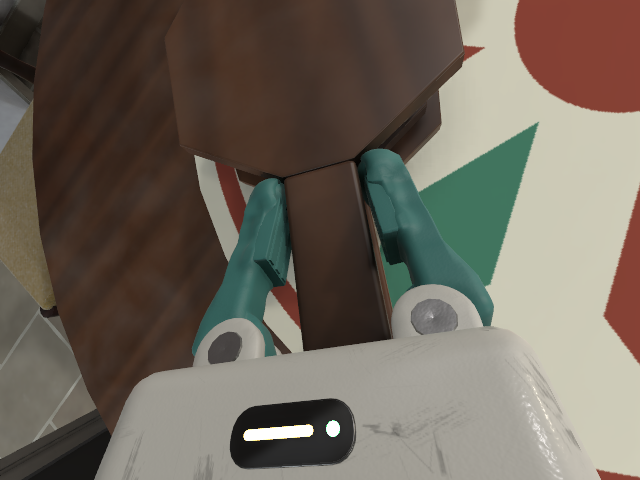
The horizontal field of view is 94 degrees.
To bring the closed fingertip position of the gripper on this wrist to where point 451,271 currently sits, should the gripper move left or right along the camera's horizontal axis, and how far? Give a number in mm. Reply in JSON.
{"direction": "right", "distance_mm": 29}

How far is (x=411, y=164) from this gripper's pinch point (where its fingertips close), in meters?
0.104

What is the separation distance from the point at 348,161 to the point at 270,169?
30 millimetres

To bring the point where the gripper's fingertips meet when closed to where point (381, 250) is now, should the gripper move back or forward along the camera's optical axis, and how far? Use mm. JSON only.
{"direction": "forward", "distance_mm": 82}

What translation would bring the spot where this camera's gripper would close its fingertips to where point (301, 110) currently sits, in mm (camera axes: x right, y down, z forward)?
(-10, -31, -2)

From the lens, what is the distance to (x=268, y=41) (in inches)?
5.30

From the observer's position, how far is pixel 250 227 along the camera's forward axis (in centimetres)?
10.7

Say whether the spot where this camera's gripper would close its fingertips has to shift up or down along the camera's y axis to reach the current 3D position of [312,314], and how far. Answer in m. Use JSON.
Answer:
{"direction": "down", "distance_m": 0.044}

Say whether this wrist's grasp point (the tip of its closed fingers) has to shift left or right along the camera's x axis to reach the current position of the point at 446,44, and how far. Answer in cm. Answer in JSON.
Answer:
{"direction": "right", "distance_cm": 4.4}

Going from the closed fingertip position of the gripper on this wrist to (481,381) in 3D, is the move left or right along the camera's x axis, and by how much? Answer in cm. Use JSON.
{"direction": "right", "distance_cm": 1.9}

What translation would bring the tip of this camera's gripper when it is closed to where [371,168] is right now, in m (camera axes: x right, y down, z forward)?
(0.015, -0.004, -0.019)

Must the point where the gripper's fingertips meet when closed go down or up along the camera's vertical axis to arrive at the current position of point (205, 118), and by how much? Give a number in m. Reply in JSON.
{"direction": "up", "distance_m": 0.033}

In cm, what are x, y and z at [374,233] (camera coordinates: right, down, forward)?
(3.0, -0.4, 16.3)

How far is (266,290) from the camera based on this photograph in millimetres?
100

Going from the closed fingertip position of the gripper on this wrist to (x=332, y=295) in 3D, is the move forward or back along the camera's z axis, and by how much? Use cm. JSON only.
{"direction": "back", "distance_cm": 2.5}

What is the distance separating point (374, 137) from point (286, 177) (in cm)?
3.5

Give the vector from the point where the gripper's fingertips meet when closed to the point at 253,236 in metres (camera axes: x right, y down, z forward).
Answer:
(-0.026, 0.019, -0.018)

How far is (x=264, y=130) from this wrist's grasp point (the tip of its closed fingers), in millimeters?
35

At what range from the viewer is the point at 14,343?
127.8cm

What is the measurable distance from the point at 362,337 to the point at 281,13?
145 millimetres
